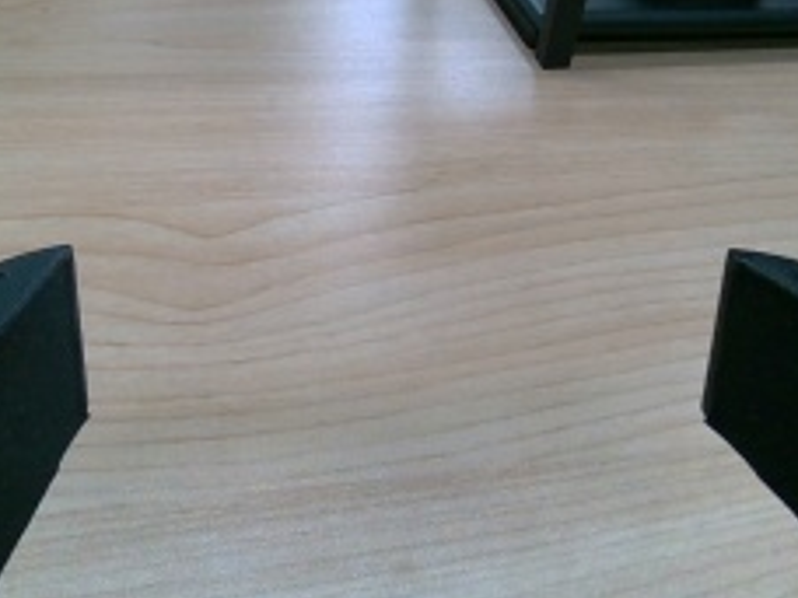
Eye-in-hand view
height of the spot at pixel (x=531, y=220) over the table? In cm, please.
0.0 centimetres
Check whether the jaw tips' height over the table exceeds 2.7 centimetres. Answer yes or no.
Yes
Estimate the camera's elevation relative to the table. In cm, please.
12.6 centimetres
